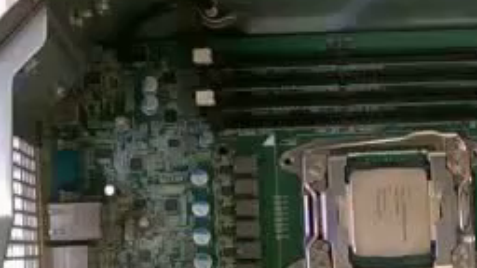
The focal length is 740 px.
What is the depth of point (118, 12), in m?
0.31
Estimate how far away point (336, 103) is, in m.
0.36
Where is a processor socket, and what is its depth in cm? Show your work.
Location: (386, 201)
Opposite edges: (304, 216), (472, 206)
Apparent size = √((472 - 304)² + (216 - 206)²) = 168 px
Actual size ≈ 8.2 cm
Distance from the camera = focal length × actual size / apparent size = 740 × 8.2 / 168 = 36.1 cm
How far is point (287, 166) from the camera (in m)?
0.36
